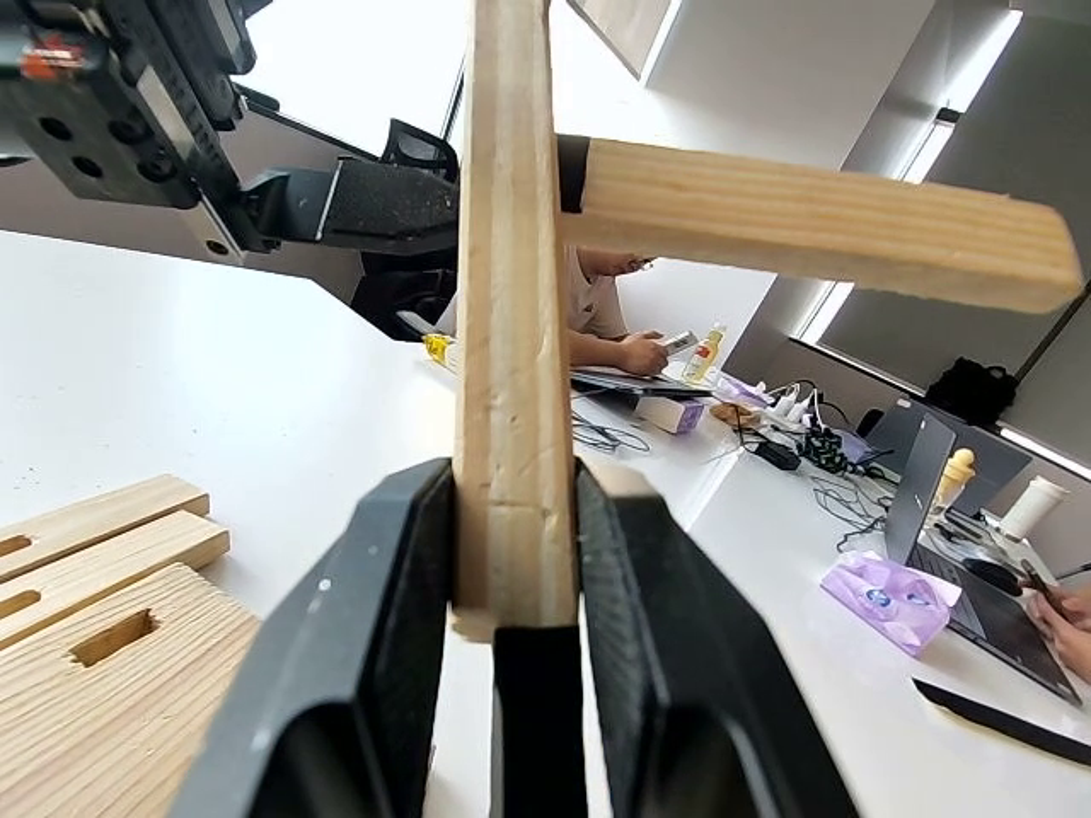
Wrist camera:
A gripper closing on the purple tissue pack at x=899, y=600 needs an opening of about 80 mm.
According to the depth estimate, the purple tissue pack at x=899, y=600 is 592 mm from the camera.
